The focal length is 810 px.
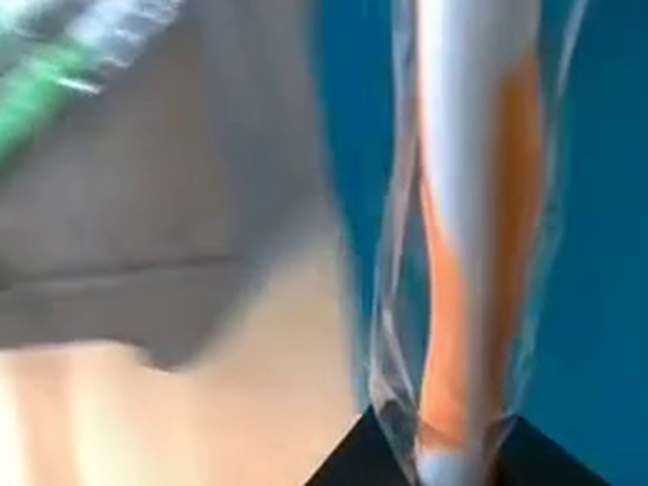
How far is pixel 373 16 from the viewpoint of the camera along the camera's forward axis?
0.505 feet

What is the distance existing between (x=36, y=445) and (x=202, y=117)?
0.13 m

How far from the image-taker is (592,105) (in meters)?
0.20

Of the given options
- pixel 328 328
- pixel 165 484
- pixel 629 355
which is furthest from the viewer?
pixel 165 484

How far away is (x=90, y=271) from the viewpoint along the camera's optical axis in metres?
0.25

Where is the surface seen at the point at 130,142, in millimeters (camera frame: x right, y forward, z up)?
(-56, 239, 29)

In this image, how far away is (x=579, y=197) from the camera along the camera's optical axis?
20.4 cm

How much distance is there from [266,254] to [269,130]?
35mm

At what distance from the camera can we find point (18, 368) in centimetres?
26.5

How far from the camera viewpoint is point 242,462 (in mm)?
247

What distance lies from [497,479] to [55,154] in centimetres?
20.0

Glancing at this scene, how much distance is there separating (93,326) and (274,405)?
0.06 metres

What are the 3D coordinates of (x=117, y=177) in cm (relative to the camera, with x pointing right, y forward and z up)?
(-6.0, 24.3, 1.9)

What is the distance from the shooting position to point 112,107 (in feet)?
0.79

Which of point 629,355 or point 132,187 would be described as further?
point 132,187

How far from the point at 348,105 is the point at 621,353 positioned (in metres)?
0.11

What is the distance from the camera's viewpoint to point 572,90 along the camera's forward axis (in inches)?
7.91

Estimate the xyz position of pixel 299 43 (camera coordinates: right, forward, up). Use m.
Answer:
(-0.006, 0.220, 0.053)

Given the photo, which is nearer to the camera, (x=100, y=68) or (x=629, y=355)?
(x=629, y=355)

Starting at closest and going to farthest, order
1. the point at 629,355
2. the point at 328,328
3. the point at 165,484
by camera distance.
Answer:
the point at 629,355, the point at 328,328, the point at 165,484

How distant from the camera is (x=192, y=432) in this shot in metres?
0.25

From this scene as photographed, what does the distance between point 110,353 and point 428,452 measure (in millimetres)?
193

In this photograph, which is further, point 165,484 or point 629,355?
point 165,484
